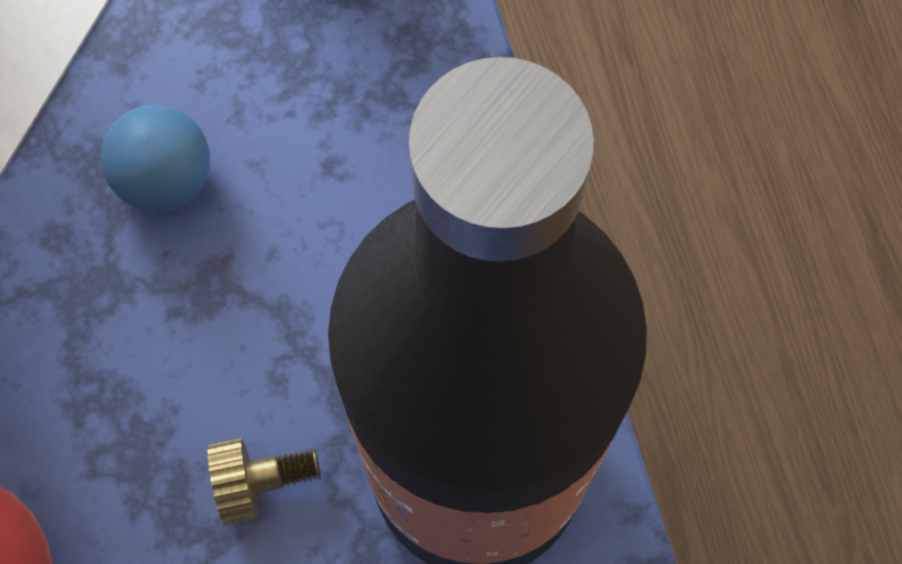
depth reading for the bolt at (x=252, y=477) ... 501 millimeters
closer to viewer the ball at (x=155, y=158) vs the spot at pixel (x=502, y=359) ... The spot at pixel (x=502, y=359)
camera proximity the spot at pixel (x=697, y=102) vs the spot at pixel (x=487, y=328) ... The spot at pixel (x=487, y=328)
